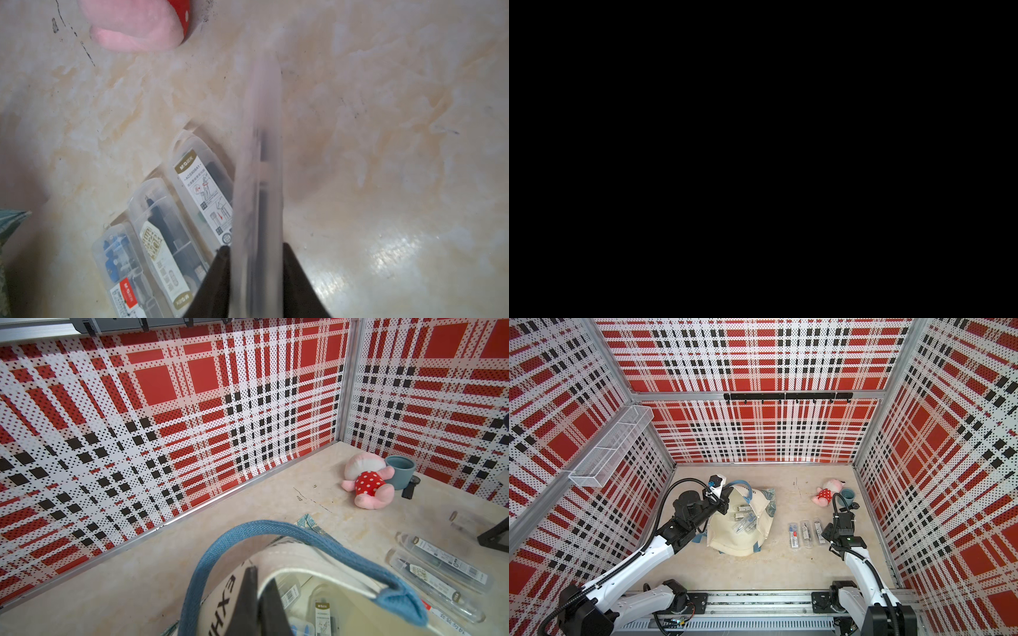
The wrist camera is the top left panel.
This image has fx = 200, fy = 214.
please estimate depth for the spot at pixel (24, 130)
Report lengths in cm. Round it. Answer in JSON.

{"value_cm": 27}

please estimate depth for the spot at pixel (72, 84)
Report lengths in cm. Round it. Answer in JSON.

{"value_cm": 24}

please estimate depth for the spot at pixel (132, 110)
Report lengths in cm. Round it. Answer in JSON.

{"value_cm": 21}

